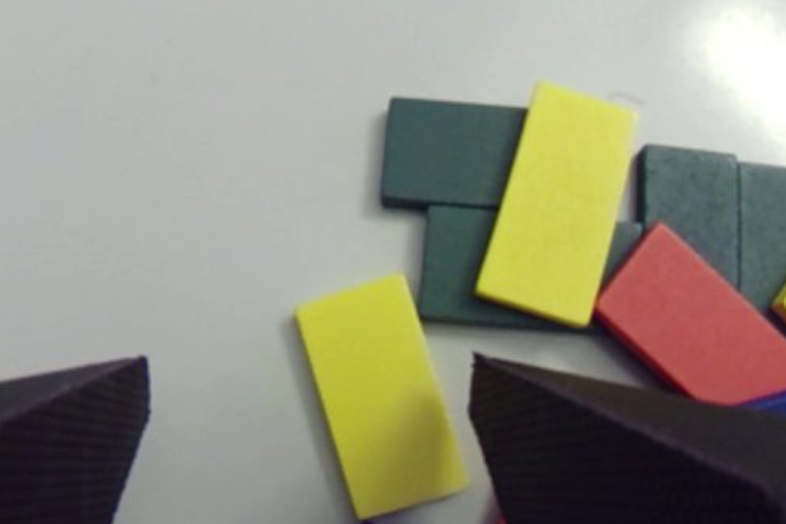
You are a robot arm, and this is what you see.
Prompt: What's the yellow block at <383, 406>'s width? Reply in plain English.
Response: Something like 0.8in.

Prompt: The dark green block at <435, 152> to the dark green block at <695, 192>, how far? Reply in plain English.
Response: Best guess: 2.1in.

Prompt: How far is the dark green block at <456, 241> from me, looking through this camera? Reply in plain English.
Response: The dark green block at <456, 241> sits about 5.2in away.

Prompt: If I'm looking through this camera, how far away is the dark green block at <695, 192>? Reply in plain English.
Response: The depth is 4.9in.

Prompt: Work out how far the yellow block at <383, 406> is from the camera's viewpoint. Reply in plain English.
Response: Its depth is about 4.9in.

